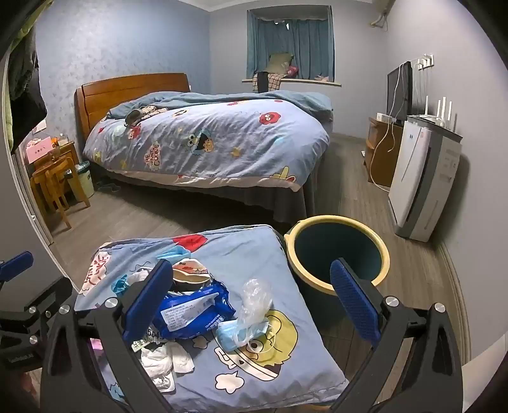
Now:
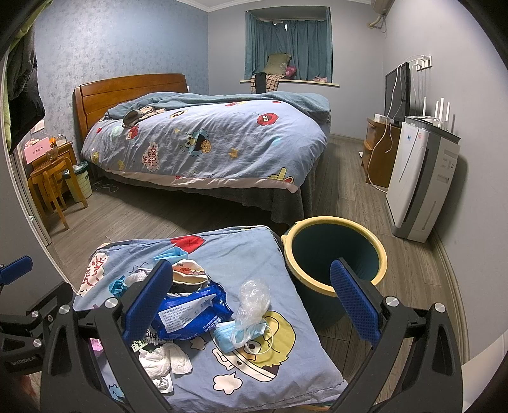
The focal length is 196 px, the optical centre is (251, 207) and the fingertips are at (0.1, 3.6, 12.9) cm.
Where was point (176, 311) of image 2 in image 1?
[178, 309]
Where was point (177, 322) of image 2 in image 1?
[179, 321]
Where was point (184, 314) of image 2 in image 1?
[186, 312]
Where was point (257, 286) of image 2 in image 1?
[259, 285]
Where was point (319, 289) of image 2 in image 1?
[322, 288]
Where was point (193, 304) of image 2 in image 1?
[195, 303]
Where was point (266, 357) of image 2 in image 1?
[268, 356]
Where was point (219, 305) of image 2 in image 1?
[221, 304]
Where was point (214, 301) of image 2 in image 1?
[217, 300]
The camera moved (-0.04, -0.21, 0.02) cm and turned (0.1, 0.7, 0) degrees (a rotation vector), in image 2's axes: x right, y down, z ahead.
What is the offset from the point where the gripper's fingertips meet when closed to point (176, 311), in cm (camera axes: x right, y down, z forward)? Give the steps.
Match in image 1: (178, 309)
Lens distortion: too large to triangulate
Estimated depth ≈ 24.6 cm
Right of the camera ≈ -11.2 cm
Down from the camera ≈ 15.4 cm
From the fingertips = (right, down, depth) - fingertips = (-11.2, 15.4, 24.6) - (0.1, 3.6, 12.9) = (-11.3, 11.8, 11.7) cm
Would the fingertips close on that exact spot? no
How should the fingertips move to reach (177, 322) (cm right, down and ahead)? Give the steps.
Match in image 1: (179, 321)
Lens distortion: too large to triangulate
Estimated depth ≈ 23.7 cm
Right of the camera ≈ -11.0 cm
Down from the camera ≈ 17.0 cm
From the fingertips = (right, down, depth) - fingertips = (-11.0, 17.0, 23.7) - (0.1, 3.6, 12.9) = (-11.1, 13.4, 10.8) cm
Would the fingertips close on that exact spot? no
